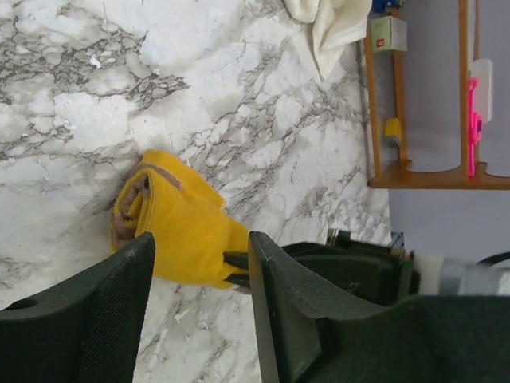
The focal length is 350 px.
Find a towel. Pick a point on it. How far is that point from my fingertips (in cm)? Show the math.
Where the fingertips would meet: pixel (200, 238), depth ≈ 14.9 cm
Towel: pixel (168, 205), depth ≈ 23.2 cm
Forward = object depth − fingertip depth = 23.2 − 14.9 = 8.3 cm
Right of the fingertips ≈ -2.6 cm
Down from the fingertips ≈ -1.2 cm
Distance = √(forward² + right² + down²) = √(8.3² + (-2.6)² + (-1.2)²) = 8.8 cm
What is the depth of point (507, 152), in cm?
63.3
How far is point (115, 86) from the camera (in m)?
0.260
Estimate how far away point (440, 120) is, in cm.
71.7
